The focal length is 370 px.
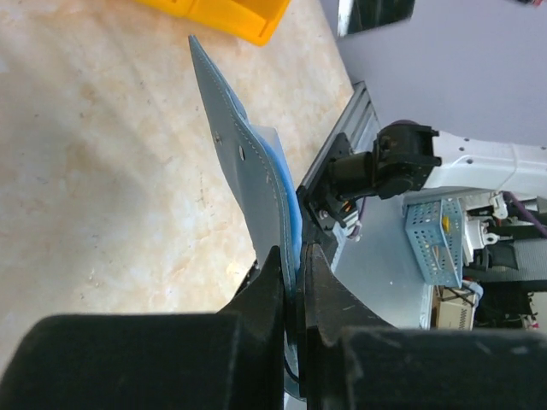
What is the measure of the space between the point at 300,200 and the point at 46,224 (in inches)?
11.89

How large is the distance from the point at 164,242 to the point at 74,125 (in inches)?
4.13

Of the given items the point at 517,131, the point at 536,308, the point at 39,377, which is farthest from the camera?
the point at 536,308

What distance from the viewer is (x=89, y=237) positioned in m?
0.250

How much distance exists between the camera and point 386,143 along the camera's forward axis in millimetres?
471

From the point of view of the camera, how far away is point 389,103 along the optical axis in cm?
76.9

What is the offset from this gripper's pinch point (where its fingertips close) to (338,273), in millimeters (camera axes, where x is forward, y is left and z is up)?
(383, -86, -81)

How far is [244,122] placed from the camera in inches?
5.95

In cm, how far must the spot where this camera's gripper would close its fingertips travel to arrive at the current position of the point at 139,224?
17.3

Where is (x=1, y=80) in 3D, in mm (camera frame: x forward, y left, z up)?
(222, 157, 72)

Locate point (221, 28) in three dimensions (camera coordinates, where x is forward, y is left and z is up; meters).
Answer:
(0.352, 0.048, 0.167)

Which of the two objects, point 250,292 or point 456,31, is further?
point 456,31

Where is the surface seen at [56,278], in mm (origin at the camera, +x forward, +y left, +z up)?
(230, 130, -44)

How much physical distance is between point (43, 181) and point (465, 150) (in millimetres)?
443

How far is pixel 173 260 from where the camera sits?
302mm

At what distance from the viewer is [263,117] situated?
17.34 inches

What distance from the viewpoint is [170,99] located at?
0.326 meters

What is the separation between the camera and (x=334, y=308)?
0.277ft

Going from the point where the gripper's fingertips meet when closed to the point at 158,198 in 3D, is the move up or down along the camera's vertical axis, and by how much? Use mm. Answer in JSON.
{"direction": "up", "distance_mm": 24}

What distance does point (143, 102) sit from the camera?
302 millimetres

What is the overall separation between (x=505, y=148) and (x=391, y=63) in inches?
13.42

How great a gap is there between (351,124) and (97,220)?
519 mm

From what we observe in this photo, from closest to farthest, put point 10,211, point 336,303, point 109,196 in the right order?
point 336,303 → point 10,211 → point 109,196

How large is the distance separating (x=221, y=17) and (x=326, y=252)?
1.019 feet

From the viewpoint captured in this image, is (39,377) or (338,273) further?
(338,273)

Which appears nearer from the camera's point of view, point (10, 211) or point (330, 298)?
point (330, 298)

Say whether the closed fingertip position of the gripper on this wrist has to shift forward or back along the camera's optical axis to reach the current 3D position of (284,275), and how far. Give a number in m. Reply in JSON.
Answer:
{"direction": "back", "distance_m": 0.039}
